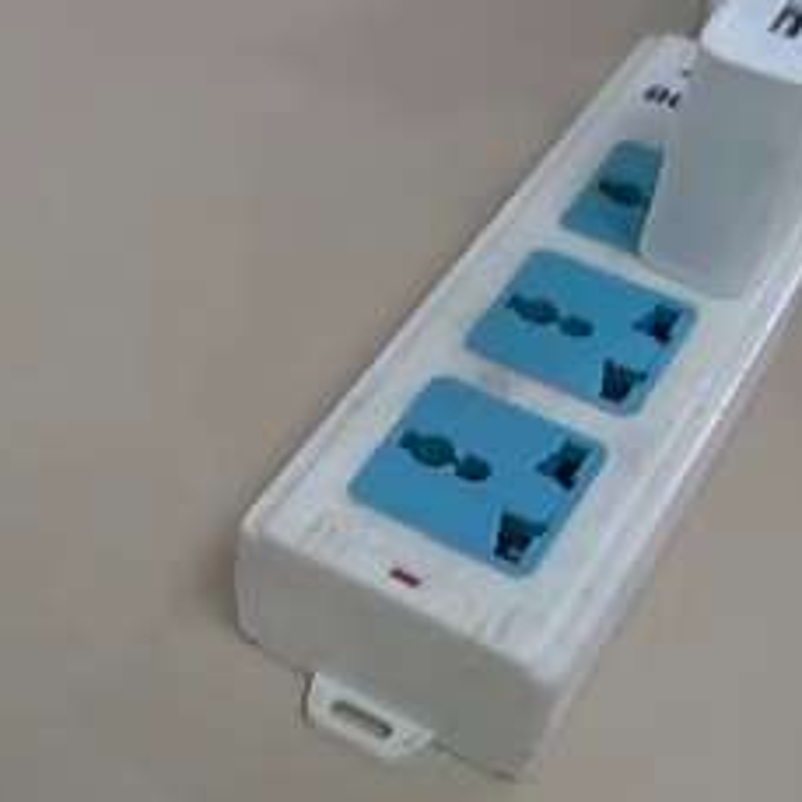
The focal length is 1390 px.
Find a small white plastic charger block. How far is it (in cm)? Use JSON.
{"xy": [779, 47], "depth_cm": 22.8}
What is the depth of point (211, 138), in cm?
33.5
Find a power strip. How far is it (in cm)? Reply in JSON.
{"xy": [446, 562], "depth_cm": 22.1}
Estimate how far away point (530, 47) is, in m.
0.354
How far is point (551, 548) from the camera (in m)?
0.223
